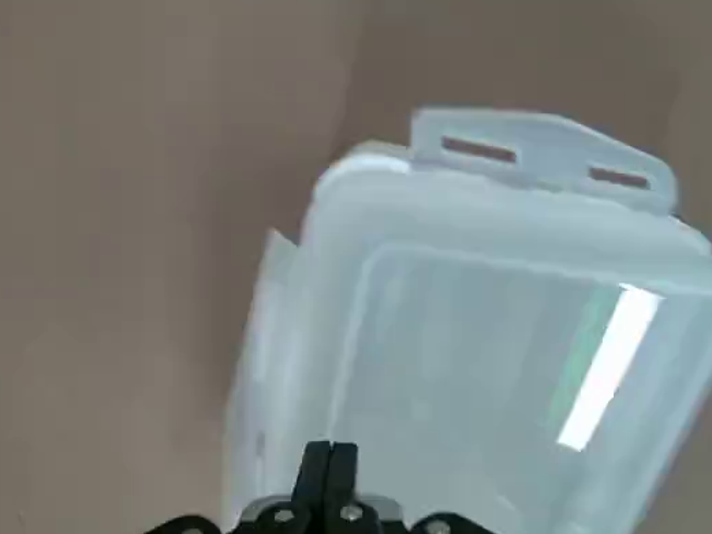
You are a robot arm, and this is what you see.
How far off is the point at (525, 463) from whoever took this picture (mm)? 320 mm
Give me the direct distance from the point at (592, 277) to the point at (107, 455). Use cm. 33.5 cm
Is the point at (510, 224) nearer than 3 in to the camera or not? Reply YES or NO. NO
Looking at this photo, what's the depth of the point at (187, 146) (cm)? 28.6 cm
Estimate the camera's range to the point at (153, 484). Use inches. 14.4 in
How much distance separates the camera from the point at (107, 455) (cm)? 35.8 cm
